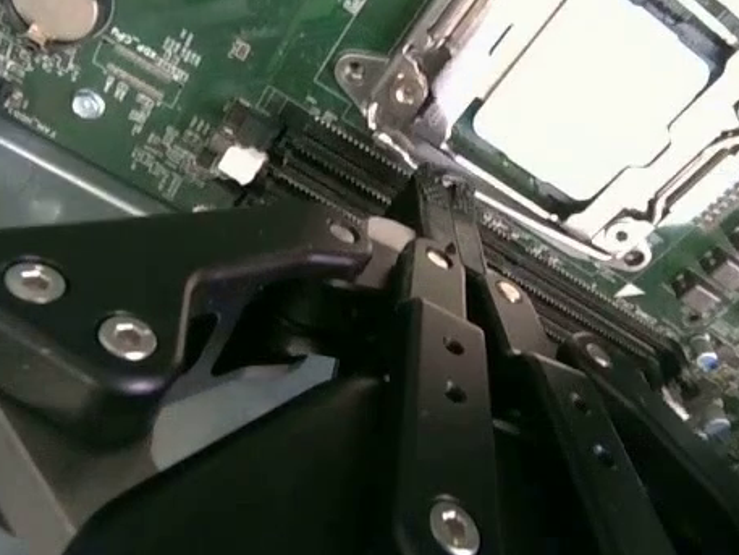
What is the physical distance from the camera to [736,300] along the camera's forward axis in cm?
18.7

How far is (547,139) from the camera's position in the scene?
152mm

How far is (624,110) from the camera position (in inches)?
5.74

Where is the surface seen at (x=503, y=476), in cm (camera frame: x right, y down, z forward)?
(1.7, 2.6, 8.3)

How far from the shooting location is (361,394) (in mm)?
86

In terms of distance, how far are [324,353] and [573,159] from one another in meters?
0.083

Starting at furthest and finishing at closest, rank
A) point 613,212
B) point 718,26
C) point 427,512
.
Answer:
point 613,212 > point 718,26 > point 427,512

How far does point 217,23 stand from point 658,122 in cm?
10.7

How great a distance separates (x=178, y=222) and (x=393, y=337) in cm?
3.6

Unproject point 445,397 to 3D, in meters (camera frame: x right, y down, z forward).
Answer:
(0.010, 0.015, 0.081)

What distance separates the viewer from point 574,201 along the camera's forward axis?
166mm

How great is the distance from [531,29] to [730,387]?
0.462 feet

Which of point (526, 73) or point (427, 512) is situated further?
point (526, 73)

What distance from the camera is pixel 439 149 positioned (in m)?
0.161

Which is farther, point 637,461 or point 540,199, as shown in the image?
point 540,199

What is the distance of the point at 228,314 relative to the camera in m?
0.095

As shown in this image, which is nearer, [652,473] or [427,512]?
[427,512]

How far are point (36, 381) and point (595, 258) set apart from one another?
5.91 inches

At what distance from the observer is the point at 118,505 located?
0.060 metres

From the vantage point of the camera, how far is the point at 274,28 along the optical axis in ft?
0.488

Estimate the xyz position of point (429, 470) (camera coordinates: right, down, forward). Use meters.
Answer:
(0.006, 0.020, 0.069)

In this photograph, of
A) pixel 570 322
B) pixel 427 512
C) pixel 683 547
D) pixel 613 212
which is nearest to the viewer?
pixel 427 512

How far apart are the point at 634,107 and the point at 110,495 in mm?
133
